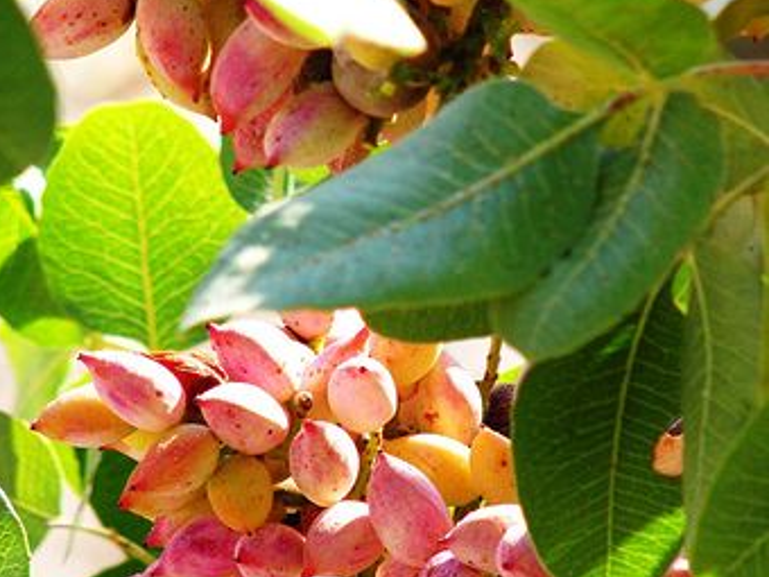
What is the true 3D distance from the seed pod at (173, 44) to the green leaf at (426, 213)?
0.103 m
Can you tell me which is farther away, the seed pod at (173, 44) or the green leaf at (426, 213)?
The seed pod
